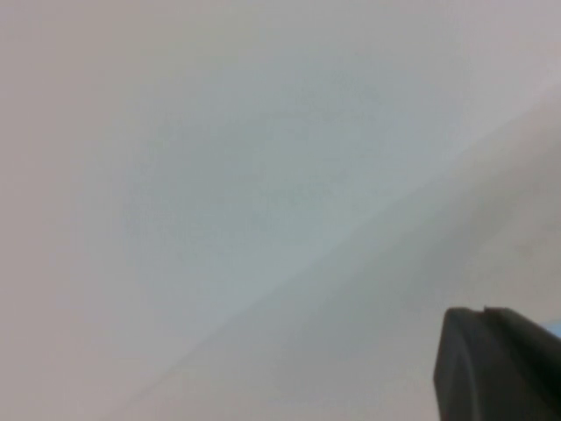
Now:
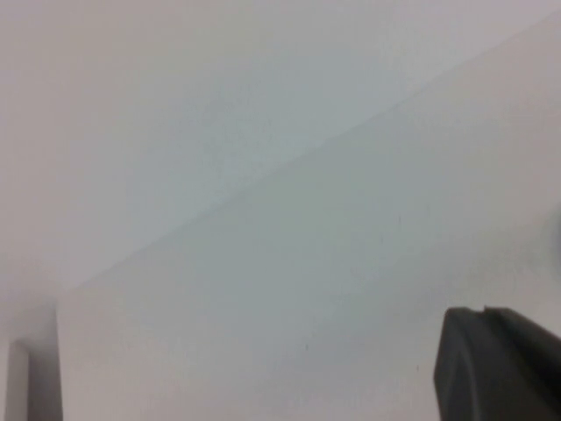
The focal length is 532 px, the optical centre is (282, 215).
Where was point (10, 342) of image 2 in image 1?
out of view
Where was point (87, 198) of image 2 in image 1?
[53, 362]
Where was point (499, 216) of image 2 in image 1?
hidden
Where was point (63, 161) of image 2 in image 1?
[32, 330]
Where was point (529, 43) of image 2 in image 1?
[452, 195]
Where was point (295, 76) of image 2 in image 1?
[254, 234]
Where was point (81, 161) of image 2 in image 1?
[50, 328]
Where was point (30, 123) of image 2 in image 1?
[2, 298]
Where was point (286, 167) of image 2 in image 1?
[245, 312]
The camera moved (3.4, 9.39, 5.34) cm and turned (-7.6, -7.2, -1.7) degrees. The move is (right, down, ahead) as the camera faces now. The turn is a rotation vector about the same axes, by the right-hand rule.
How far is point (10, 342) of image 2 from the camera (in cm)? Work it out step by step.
Match in image 1: out of view, so can't triangulate
Depth ~ 65.5 cm
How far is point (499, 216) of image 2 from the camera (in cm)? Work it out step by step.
Match in image 1: hidden, so can't triangulate
Depth ~ 47.5 cm
